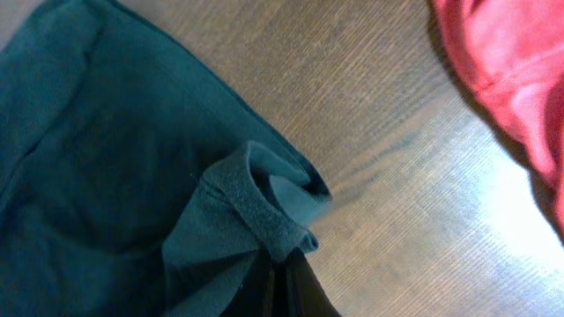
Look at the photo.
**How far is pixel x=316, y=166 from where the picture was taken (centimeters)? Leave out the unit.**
21.0

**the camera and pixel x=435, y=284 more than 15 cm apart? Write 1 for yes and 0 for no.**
1

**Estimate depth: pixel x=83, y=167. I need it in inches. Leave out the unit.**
9.8

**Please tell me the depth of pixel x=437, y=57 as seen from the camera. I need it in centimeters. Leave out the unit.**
18.9

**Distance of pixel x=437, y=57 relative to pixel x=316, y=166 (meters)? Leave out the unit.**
0.109

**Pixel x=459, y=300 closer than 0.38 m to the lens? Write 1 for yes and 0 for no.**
1

